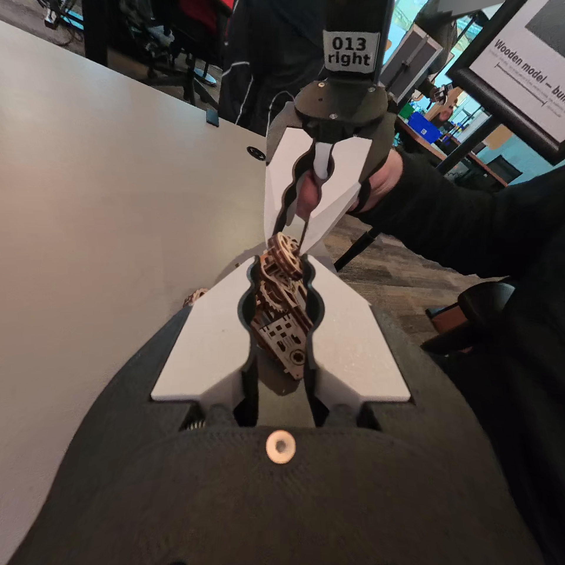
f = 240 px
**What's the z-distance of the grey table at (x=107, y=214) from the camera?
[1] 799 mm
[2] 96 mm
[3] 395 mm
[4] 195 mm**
4

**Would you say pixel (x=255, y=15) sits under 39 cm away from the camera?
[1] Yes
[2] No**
2

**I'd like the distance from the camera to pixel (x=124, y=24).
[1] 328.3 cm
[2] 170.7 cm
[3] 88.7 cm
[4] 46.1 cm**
2

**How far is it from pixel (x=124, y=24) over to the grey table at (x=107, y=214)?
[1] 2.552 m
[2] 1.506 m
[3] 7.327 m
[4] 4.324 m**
1

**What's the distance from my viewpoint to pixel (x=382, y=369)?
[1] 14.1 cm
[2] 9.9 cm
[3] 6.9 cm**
3

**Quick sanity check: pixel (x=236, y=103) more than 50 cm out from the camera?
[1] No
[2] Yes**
2

